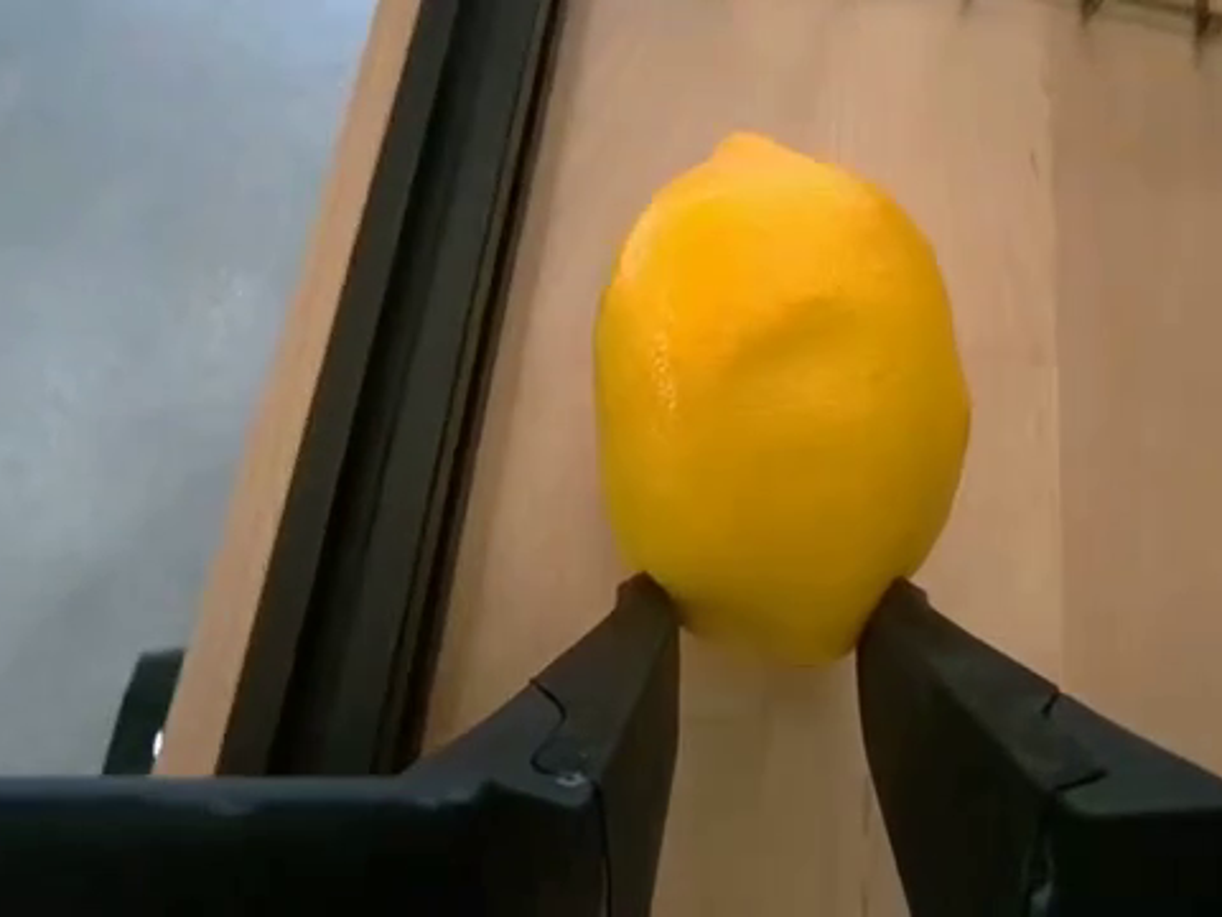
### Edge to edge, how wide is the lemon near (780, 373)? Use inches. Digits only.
1.7

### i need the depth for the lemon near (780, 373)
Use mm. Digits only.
85

